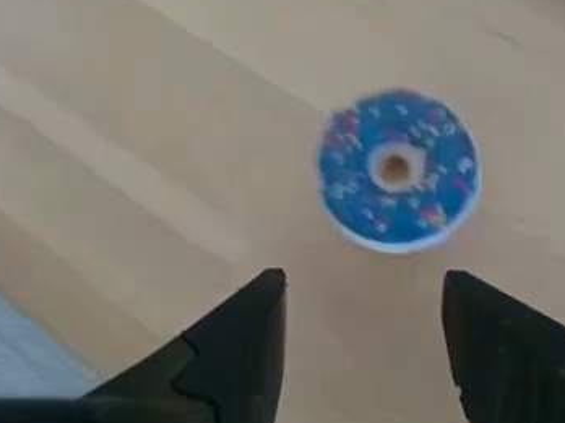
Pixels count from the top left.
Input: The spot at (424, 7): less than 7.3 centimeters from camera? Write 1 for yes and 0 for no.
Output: 0
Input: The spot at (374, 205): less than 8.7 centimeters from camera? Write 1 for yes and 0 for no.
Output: 0
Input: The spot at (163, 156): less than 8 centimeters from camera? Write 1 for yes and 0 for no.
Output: 0
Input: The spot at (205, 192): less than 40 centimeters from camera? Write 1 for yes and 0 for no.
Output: 1
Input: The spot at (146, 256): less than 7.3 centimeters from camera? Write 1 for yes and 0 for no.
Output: 0
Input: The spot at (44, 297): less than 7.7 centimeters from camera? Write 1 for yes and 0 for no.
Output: 0
